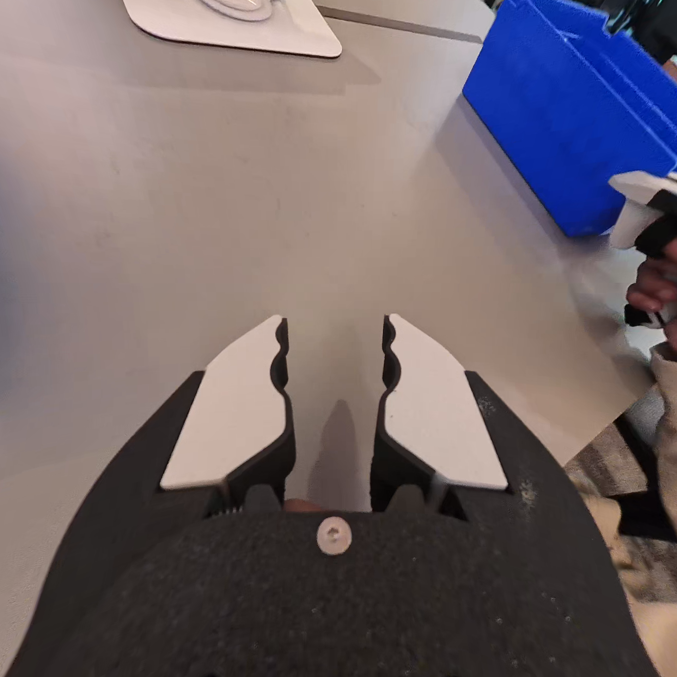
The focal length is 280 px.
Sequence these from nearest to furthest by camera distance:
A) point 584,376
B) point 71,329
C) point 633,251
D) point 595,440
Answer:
point 71,329, point 584,376, point 633,251, point 595,440

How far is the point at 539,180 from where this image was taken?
34.9cm

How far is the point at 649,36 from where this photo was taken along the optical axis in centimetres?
133.4

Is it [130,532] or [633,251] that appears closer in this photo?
[130,532]

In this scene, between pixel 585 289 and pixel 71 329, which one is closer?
pixel 71 329

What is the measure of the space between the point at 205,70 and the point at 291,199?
0.543 ft

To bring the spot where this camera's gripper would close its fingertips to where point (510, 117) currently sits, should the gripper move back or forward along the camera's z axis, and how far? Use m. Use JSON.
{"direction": "forward", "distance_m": 0.214}

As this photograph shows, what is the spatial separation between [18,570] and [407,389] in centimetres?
17.5

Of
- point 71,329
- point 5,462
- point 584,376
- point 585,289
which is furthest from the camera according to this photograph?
point 585,289

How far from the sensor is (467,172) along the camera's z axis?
13.14 inches

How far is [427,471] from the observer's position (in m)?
0.063

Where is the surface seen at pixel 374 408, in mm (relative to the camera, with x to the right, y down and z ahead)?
(24, 47, 190)

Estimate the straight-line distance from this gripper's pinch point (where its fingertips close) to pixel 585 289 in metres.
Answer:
0.325

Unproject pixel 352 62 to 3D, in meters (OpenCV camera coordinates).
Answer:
(0.018, -0.342, 0.353)

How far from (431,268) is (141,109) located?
0.895 feet

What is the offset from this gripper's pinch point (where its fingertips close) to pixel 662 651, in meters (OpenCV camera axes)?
(0.234, 0.234, 0.061)

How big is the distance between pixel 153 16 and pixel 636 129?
18.30 inches

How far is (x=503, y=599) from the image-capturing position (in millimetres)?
42

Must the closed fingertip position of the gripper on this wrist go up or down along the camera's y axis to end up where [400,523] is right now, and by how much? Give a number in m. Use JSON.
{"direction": "down", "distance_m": 0.042}

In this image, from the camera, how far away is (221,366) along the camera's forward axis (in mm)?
94

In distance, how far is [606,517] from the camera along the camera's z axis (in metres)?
0.286

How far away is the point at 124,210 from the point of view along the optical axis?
19.2cm

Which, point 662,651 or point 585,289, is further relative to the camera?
point 585,289

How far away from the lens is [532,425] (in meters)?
0.222

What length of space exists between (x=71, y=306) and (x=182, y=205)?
99mm

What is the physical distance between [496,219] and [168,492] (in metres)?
0.369

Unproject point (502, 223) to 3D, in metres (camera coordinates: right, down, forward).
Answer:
(0.182, -0.128, 0.315)
